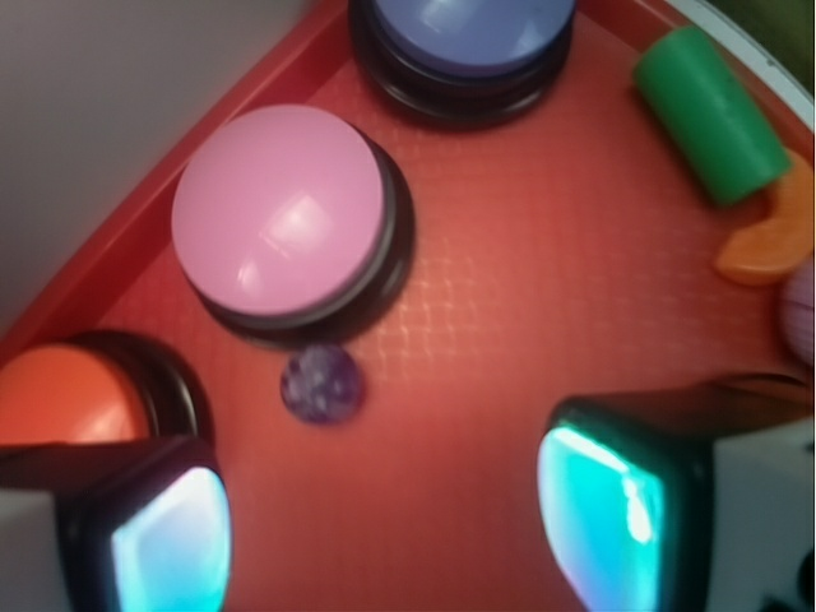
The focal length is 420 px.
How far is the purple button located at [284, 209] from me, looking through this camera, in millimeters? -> 128 mm.
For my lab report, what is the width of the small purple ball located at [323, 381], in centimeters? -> 2.6 cm.
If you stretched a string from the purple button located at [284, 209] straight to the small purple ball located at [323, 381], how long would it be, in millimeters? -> 54 mm.
